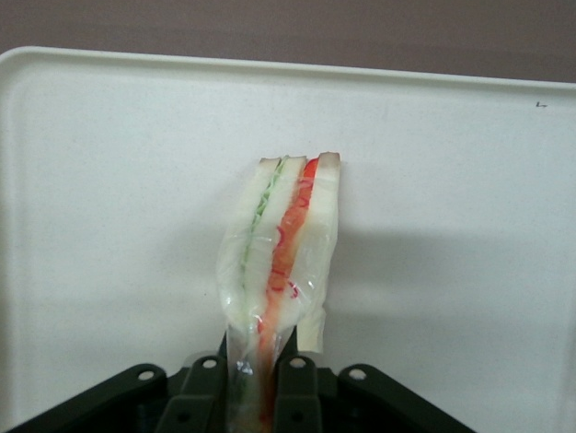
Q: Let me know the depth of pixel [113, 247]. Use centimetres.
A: 21.8
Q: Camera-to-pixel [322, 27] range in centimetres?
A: 20.5
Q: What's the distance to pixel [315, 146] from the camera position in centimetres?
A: 21.1
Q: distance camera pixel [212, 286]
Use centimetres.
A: 22.0
